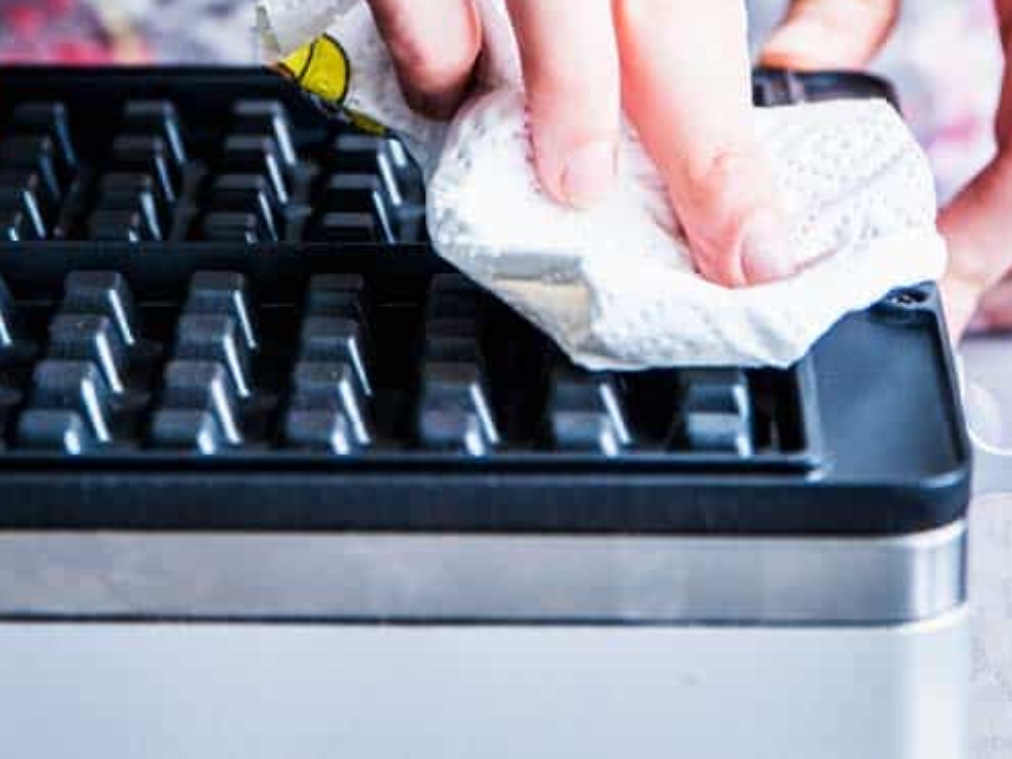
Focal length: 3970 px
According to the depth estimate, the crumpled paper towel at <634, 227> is 70.4 centimetres from the camera.
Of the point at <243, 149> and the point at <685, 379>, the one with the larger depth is the point at <243, 149>.
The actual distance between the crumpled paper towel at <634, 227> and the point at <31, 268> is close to 11.3 centimetres.
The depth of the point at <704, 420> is 66.2 centimetres.
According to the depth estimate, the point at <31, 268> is 72.9 centimetres from the camera.
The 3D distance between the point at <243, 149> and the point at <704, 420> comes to 15.1 centimetres.
